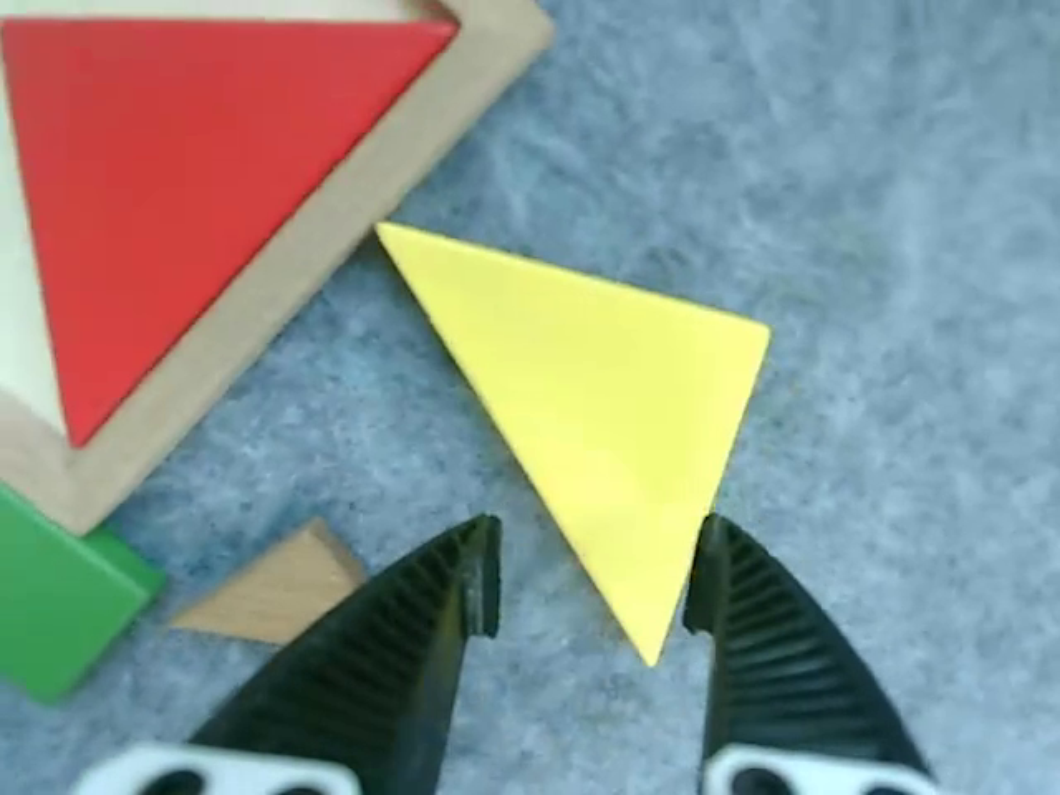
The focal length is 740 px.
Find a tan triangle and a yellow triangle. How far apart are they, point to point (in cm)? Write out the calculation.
Tan triangle: pixel (274, 590), depth ≈ 14.0 cm
Yellow triangle: pixel (597, 390), depth ≈ 13.1 cm
Difference across the image ≈ 7.0 cm
Depth difference = 14.0 - 13.1 = 0.9 cm
Distance = √(difference across the image² + depth difference²) = √(7.0² + 0.9²) = 7.1 cm
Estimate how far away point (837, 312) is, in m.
0.14
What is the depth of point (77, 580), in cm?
13.8
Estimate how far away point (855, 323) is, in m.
0.14
